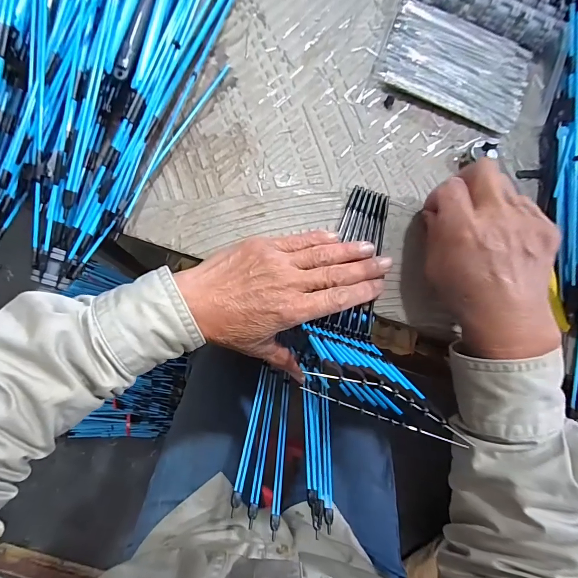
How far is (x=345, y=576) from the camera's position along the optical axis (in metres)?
0.332

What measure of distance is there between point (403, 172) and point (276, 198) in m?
0.112

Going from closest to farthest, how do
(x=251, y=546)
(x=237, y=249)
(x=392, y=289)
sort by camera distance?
(x=237, y=249) < (x=392, y=289) < (x=251, y=546)

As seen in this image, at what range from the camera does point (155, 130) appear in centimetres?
28.3

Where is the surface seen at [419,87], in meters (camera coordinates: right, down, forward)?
(0.109, -0.171, 0.331)

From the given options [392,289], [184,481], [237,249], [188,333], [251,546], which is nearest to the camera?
[188,333]

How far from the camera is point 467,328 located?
0.258m

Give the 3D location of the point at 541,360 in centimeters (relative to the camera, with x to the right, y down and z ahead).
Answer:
(16.1, 4.8, 24.0)

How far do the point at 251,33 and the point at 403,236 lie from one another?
0.216 meters

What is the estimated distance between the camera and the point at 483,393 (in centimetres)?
25.3

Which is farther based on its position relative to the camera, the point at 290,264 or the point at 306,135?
the point at 306,135

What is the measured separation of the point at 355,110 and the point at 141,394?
710mm

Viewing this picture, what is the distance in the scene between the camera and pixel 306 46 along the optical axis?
323 millimetres

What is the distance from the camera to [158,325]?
0.223 metres

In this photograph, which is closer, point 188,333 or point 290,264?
point 188,333

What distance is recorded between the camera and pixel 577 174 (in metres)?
0.308

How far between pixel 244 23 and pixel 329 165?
0.466ft

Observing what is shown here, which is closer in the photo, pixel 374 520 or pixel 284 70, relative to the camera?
pixel 284 70

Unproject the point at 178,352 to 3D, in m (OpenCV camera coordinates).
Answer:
(-0.081, 0.047, 0.242)

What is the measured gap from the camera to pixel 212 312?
0.239 m

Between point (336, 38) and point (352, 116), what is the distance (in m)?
0.071

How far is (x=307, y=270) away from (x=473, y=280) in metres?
0.111

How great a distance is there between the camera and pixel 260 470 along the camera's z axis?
29.2cm
